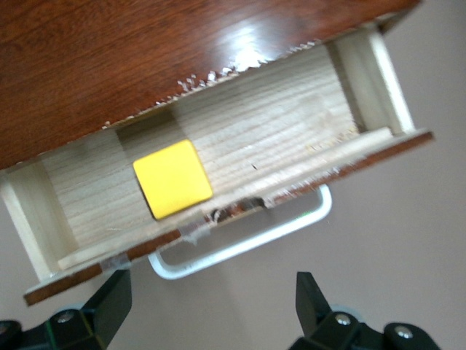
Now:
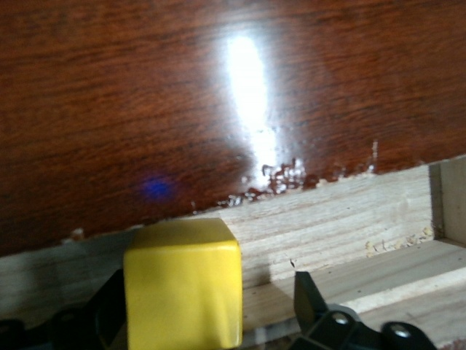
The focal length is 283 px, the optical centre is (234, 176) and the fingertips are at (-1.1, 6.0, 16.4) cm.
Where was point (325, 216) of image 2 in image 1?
[270, 131]
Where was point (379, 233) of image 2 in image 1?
[313, 137]
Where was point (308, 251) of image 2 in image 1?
[263, 156]
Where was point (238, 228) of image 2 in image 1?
[212, 149]
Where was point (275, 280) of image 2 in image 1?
[245, 179]
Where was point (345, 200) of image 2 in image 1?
[281, 118]
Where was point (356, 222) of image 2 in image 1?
[293, 132]
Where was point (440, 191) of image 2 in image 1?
[354, 99]
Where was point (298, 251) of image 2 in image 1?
[256, 158]
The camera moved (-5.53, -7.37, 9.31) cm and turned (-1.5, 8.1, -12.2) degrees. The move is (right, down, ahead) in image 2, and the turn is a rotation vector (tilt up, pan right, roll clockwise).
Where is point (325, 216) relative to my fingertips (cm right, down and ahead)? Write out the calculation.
In image 1: (270, 131)
Lens distortion: small
Corrected for the turn = (270, 131) rotated by (1.5, -8.1, 12.2) degrees = (240, 128)
Parallax in y = 128 - 216 = -88 px
Pixels from centre = 128 - 176 = -48 px
Depth = (focal length * move down - pixels from centre * move ahead) / parallax = (283 * (-7.37) - (-48) * 9.31) / (-88) = (-2085.71 - (-446.88)) / (-88) = -1638.83 / (-88) = 18.6 cm
Right of the camera = (x - centre x) * depth / focal length = (325 - 234) * 18.6 / 283 = 6.0 cm
Down from the camera = (y - centre y) * depth / focal length = (216 - 176) * 18.6 / 283 = 2.6 cm
Offset = (right, down, depth) - fingertips = (6.0, 2.6, 18.6) - (-1.1, 6.0, 16.4) = (7.1, -3.4, 2.2) cm
If I closed now, would that point be between the fingertips? no
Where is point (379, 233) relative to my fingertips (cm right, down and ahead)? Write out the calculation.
In image 1: (313, 137)
Lens distortion: small
Corrected for the turn = (313, 137) rotated by (1.5, -8.1, 12.2) degrees = (279, 144)
Parallax in x = 279 - 379 = -100 px
Pixels from centre = 279 - 234 = 45 px
Depth = (focal length * move right - pixels from centre * move ahead) / parallax = (283 * (-5.53) - 45 * 9.31) / (-100) = (-1564.99 - 418.95) / (-100) = -1983.94 / (-100) = 19.8 cm
Right of the camera = (x - centre x) * depth / focal length = (379 - 234) * 19.8 / 283 = 10.1 cm
Down from the camera = (y - centre y) * depth / focal length = (233 - 176) * 19.8 / 283 = 4.0 cm
Offset = (right, down, depth) - fingertips = (10.1, 4.0, 19.8) - (-1.1, 6.0, 16.4) = (11.2, -2.0, 3.4) cm
If I closed now, would that point be between the fingertips? no
